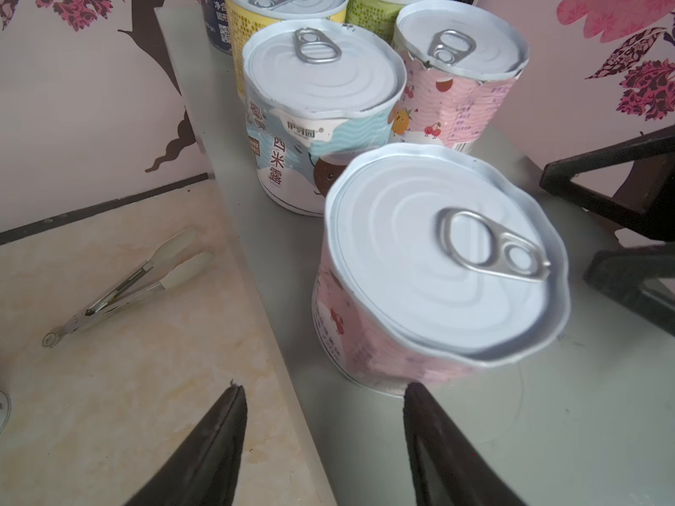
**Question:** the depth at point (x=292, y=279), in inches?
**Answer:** 6 in

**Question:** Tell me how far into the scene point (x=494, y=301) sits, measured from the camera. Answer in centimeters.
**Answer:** 8 cm

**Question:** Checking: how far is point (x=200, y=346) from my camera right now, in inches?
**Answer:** 17 in

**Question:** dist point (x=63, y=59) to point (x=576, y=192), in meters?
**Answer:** 0.61 m

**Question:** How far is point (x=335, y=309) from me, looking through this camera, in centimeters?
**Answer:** 9 cm

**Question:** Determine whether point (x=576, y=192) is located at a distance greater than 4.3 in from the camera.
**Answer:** yes

